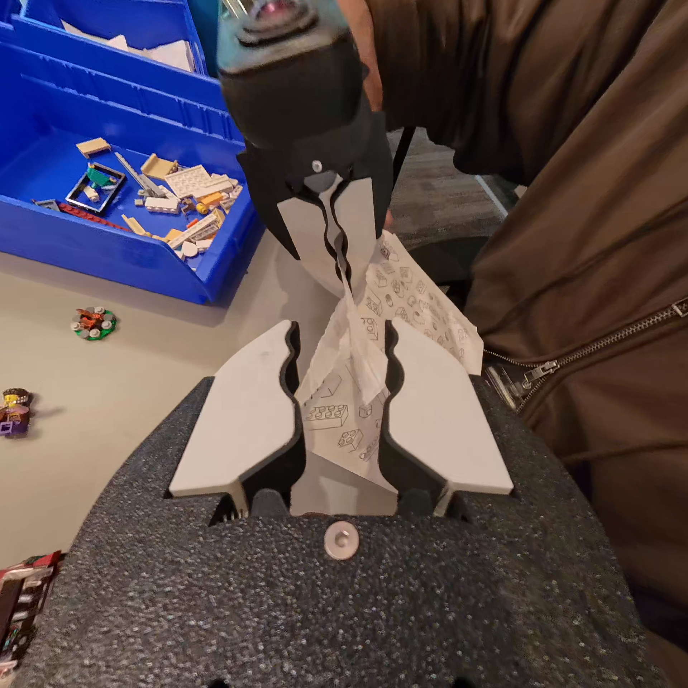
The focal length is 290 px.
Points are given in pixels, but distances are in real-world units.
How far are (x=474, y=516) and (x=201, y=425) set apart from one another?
67 millimetres

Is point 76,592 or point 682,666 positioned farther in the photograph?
point 682,666

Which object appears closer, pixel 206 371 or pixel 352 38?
pixel 352 38

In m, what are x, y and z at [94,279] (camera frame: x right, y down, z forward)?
(-0.250, -0.064, 0.289)

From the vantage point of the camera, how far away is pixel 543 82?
0.833 ft

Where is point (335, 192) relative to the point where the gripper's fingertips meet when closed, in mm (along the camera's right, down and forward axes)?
(-5, -90, 46)

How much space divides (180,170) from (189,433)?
0.41 m

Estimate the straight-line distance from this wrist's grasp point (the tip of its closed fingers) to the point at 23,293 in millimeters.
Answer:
327

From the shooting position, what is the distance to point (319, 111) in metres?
0.09

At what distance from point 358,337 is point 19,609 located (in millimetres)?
239

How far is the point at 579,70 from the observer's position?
9.45 inches

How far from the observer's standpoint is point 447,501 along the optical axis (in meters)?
0.06

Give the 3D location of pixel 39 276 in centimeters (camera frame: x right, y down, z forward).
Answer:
(-29.6, -6.6, 28.0)

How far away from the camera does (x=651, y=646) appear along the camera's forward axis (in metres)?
0.23

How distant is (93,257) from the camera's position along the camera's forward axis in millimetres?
247

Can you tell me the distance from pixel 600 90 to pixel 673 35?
5.0 centimetres

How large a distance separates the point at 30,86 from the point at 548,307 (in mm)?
597

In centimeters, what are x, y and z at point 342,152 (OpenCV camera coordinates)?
(-0.1, -11.1, 16.7)

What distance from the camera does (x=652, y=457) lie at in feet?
0.64

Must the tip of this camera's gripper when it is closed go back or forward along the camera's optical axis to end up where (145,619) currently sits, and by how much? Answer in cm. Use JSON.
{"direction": "back", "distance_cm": 10.3}

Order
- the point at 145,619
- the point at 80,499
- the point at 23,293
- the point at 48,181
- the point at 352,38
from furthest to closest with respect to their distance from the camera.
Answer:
1. the point at 48,181
2. the point at 23,293
3. the point at 80,499
4. the point at 352,38
5. the point at 145,619

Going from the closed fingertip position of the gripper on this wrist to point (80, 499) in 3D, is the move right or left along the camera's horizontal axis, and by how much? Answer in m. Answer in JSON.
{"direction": "left", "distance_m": 0.195}

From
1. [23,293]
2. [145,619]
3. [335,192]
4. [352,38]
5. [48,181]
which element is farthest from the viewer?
[48,181]

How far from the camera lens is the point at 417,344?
107 millimetres

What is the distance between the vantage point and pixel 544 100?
0.26m

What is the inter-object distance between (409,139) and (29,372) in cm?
80.9

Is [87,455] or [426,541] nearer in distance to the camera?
[426,541]
